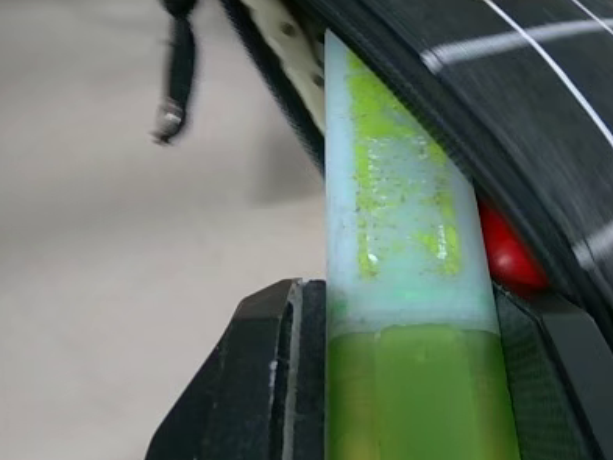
Query: how far away is the highlighter at (404, 376) from the camera in this shot
Result: 3 in
Query: Give me the depth of the surface at (610, 195).
Result: 4 in
Query: I want to know how far the red marker at (512, 253) is from the camera.
Result: 4 in
Query: Which object has the greater depth, the surface at (414, 162) or the surface at (166, 446)?
Result: the surface at (414, 162)
Query: What distance is the surface at (490, 86) from the camera at?
Result: 4 in
Query: From where the camera sits, does the surface at (400, 86) lie nearer than the surface at (3, 337)?
Result: yes
Query: distance the highlighter at (404, 376) and the red marker at (512, 253)
Result: 1 in
Query: Find the depth of the surface at (255, 387).
Result: 3 in
